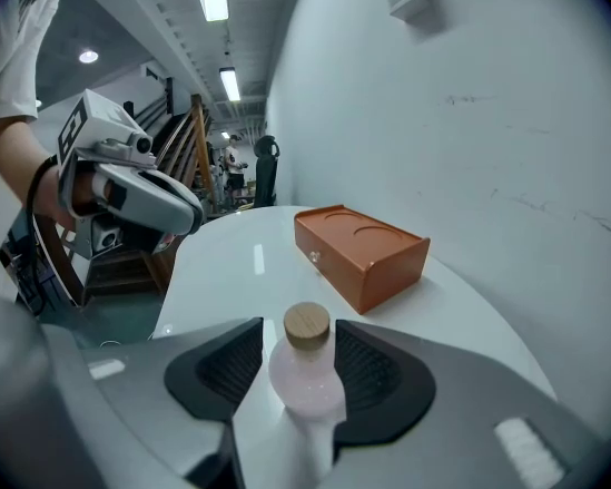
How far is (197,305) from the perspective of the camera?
0.808 ft

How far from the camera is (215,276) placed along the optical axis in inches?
12.59

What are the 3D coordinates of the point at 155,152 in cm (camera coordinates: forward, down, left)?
(242.9, -187.0, 305.2)

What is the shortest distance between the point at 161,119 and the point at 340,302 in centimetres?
568.0

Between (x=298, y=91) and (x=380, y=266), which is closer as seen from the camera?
(x=380, y=266)

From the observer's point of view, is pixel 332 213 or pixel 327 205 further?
pixel 327 205

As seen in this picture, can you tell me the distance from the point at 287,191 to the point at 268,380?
1.972 metres

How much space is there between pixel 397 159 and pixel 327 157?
0.475 meters

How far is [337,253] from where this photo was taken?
25.0 centimetres

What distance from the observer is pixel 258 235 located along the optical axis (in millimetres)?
496

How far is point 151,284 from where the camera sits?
1.293 m

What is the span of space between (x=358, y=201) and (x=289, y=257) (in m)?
0.374

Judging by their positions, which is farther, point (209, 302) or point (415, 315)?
point (209, 302)

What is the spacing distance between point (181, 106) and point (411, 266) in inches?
250.55

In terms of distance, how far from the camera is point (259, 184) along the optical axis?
1280mm

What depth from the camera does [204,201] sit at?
7.658 feet

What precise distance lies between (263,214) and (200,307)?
20.45 inches

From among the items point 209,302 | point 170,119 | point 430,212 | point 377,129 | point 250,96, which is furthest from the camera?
point 170,119

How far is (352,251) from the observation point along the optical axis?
24.6 centimetres

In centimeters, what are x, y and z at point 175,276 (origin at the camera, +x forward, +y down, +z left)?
(31.9, 7.5, 29.3)

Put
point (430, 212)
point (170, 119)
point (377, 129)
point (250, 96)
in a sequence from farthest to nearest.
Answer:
point (170, 119) → point (250, 96) → point (377, 129) → point (430, 212)

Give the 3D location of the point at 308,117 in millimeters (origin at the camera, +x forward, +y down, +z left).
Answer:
(902, -796, -26)

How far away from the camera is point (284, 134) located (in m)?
1.679
